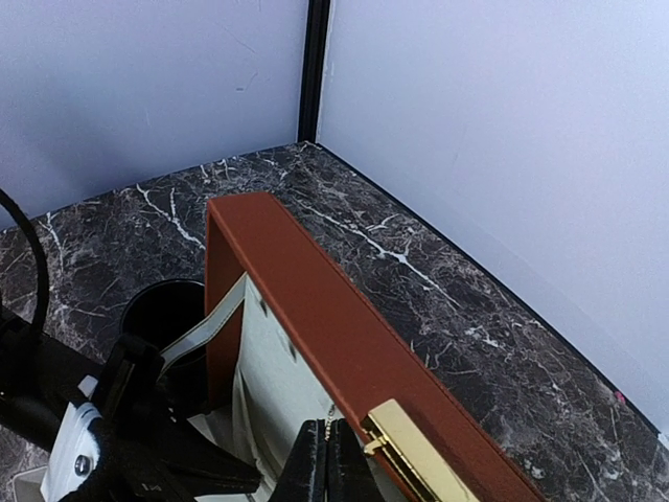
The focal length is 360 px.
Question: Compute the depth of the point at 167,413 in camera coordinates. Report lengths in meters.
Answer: 0.147 meters

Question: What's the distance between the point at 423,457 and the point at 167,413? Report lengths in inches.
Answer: 5.0 inches

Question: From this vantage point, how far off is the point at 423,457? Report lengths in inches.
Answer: 2.8 inches

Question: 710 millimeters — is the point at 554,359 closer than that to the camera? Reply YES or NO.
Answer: YES

